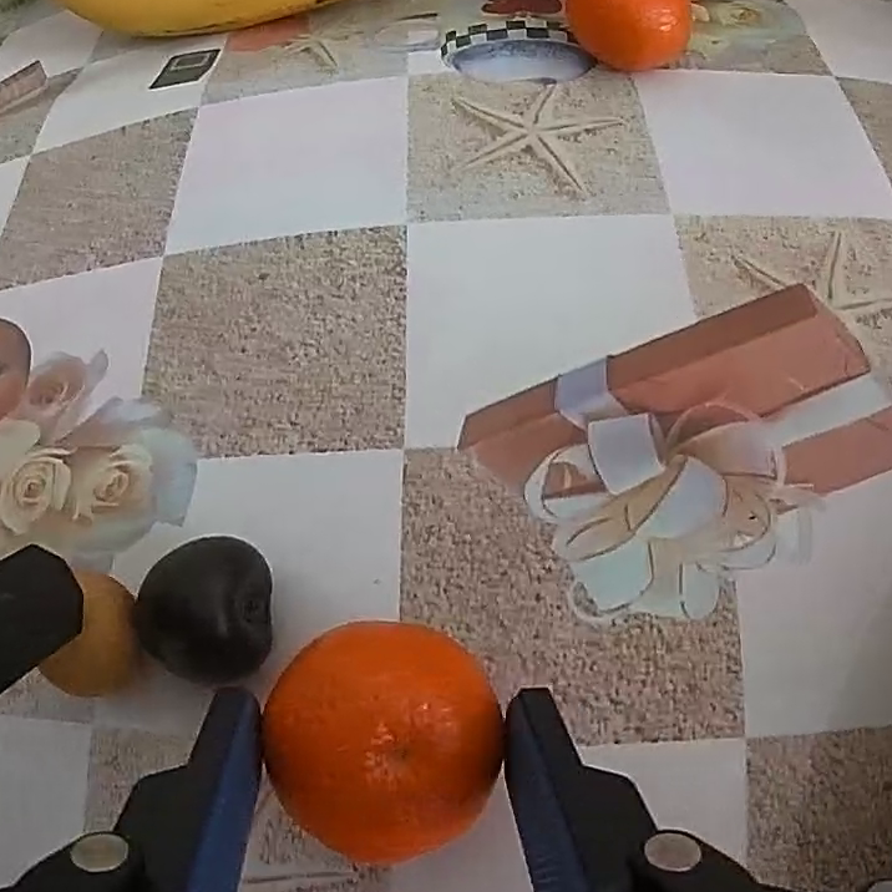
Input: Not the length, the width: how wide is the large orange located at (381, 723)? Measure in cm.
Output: 3.8 cm.
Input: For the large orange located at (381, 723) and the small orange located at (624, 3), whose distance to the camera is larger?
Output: The small orange.
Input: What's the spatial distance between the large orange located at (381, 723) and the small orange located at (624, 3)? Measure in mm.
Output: 188 mm.
